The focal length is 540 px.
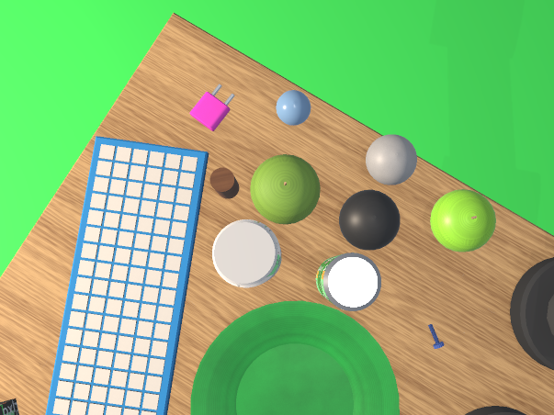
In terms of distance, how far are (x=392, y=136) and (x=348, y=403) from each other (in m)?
0.301

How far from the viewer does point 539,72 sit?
1.267 m

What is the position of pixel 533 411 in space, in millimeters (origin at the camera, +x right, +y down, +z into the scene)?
(289, 230, 593)

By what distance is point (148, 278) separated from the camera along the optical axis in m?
0.602

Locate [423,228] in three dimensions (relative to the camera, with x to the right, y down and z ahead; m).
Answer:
(0.170, 0.024, 0.619)

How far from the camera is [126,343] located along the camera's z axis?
59.4 cm

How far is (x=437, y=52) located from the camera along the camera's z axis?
1277 millimetres

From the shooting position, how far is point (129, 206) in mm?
611

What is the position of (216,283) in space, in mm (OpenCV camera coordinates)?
(-69, 87, 616)

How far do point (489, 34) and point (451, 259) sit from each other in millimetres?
872

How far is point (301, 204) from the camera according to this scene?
562 millimetres

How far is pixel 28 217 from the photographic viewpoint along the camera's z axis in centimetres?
124.9

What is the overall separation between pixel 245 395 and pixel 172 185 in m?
0.250

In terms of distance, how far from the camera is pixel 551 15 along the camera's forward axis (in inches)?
50.52

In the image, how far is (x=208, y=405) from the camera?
58.8 centimetres

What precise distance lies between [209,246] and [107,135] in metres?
0.178
